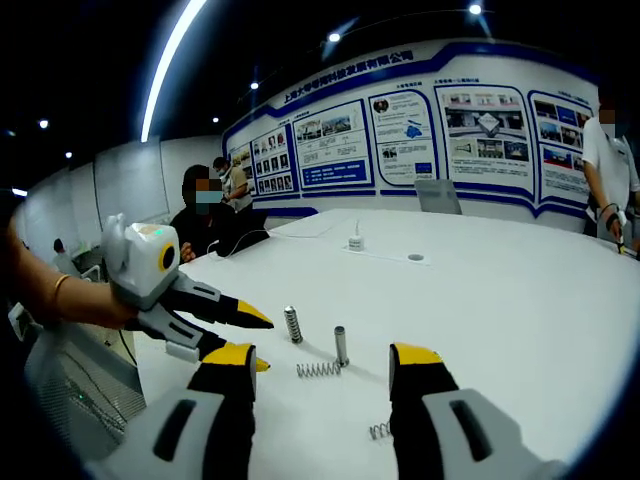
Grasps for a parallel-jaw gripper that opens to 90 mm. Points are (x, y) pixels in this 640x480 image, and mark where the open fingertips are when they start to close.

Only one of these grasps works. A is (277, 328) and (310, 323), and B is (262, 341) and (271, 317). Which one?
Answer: A

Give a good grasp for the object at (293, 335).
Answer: [[276, 331], [310, 321]]

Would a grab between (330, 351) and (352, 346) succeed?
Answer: Yes

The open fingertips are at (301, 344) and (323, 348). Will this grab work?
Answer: No

